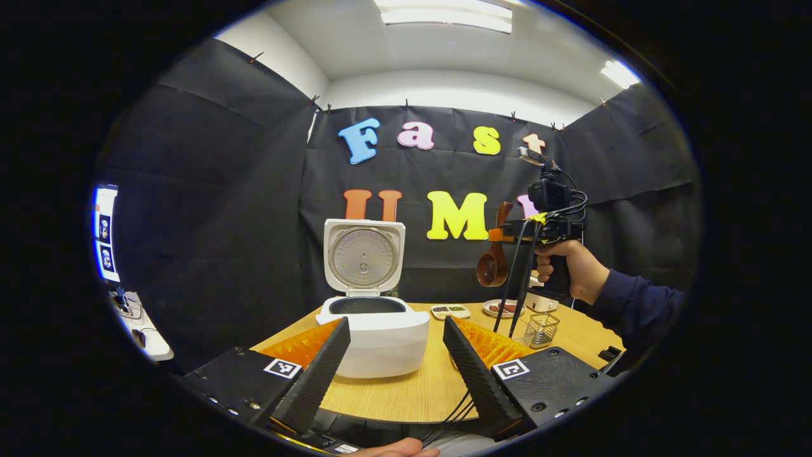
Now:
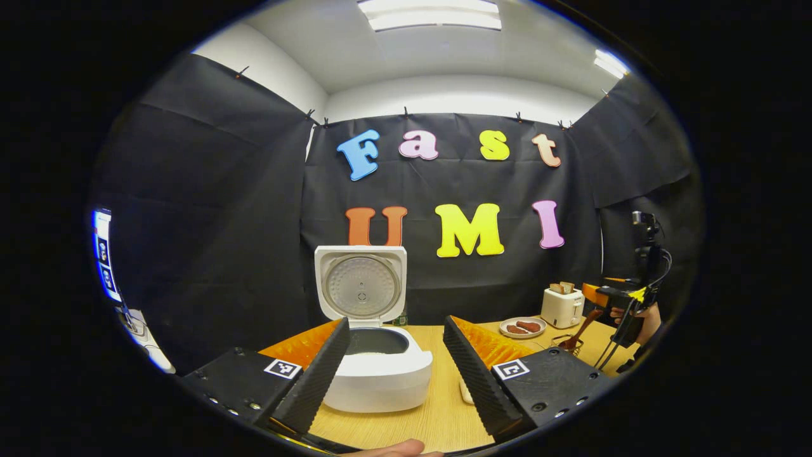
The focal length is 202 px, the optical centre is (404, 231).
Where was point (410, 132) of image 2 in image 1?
[409, 123]
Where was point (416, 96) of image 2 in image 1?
[417, 88]
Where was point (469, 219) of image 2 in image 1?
[458, 206]
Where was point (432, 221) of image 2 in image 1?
[425, 206]
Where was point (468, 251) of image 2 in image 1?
[456, 235]
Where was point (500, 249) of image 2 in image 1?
[485, 235]
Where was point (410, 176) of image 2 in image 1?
[406, 164]
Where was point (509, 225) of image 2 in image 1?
[495, 214]
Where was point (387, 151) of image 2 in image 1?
[386, 139]
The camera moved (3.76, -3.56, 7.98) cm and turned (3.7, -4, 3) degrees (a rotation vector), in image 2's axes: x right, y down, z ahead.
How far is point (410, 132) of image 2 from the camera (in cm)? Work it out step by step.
Match in image 1: (409, 123)
Lens distortion: too large to triangulate
Estimated depth ≈ 113.3 cm
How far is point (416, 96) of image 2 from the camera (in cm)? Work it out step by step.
Match in image 1: (417, 88)
Lens distortion: too large to triangulate
Estimated depth ≈ 159.2 cm
